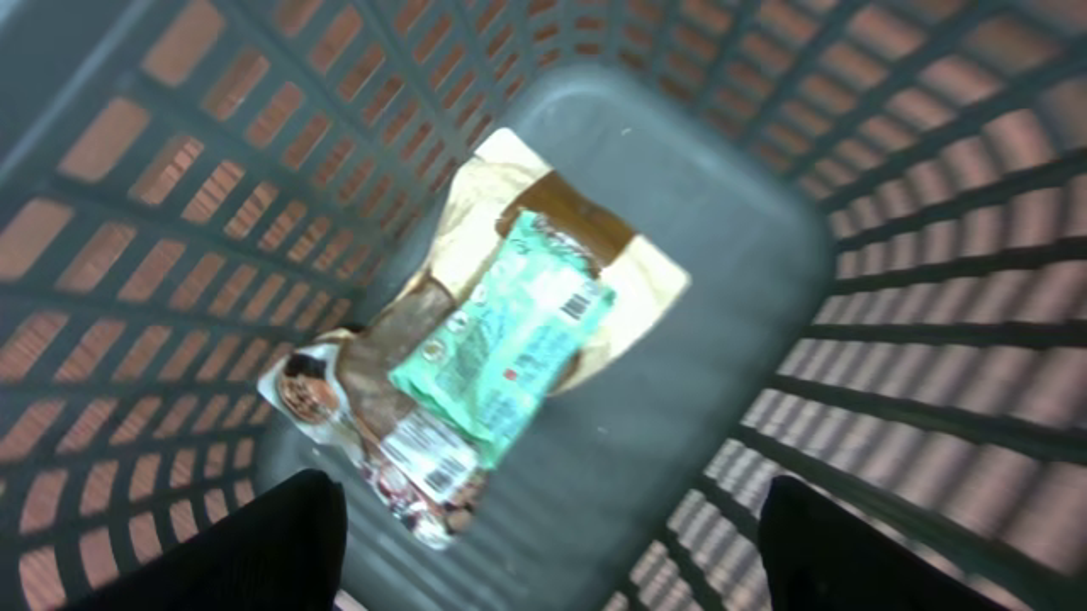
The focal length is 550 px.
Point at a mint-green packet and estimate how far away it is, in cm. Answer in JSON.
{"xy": [478, 374], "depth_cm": 29.6}
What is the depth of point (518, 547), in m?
0.339
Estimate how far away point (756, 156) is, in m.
0.335
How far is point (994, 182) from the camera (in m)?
0.219
